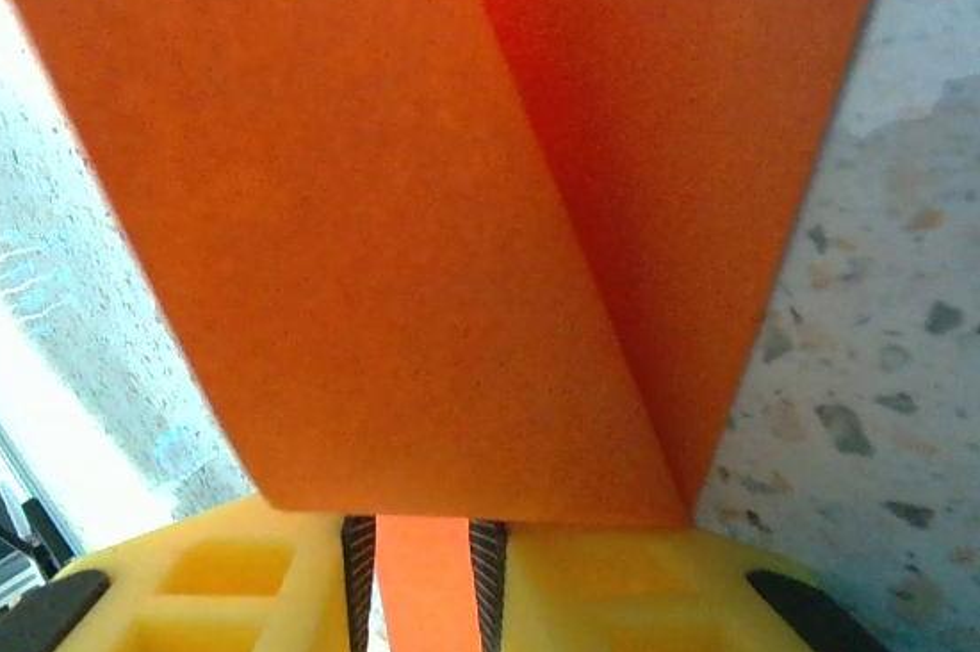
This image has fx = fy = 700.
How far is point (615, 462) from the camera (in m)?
0.068
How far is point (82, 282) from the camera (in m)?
0.207
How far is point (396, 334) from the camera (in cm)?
6.1
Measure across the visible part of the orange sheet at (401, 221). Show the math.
Physical size: about 3.5 cm
Opposite edges: (168, 316), (544, 164)
Size in the image = sqrt((544 - 168)^2 + (316 - 164)^2) = 406 px
